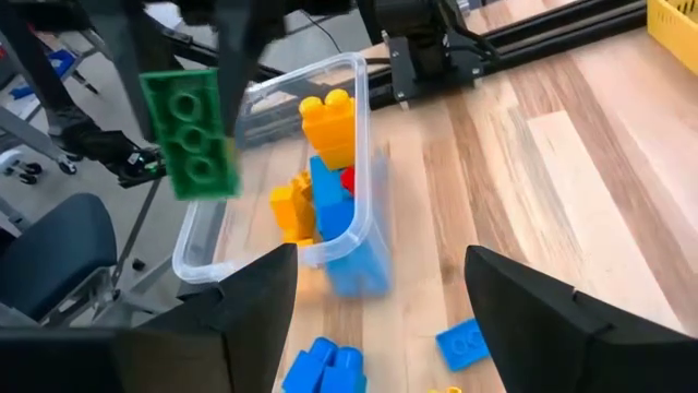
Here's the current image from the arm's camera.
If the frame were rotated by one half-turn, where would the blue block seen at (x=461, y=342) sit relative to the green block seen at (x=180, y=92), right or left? left
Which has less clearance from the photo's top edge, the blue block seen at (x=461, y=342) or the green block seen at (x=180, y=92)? the green block
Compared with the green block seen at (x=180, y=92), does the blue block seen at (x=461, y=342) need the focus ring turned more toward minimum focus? no
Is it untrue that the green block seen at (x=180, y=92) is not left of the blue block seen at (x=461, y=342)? yes
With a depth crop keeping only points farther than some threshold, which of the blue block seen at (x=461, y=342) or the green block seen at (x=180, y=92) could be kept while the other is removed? the blue block
